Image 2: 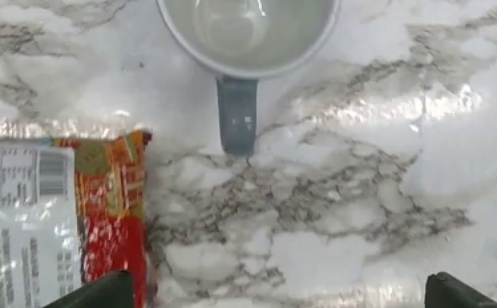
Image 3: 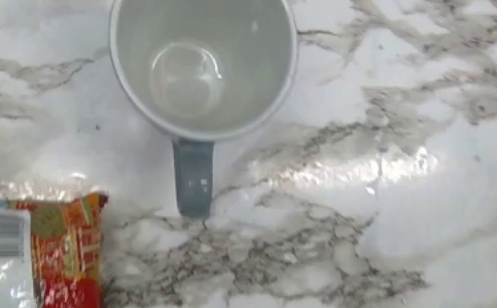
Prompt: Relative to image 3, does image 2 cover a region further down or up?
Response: down

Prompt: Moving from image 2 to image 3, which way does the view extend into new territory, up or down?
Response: up

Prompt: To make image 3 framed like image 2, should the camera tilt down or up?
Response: down

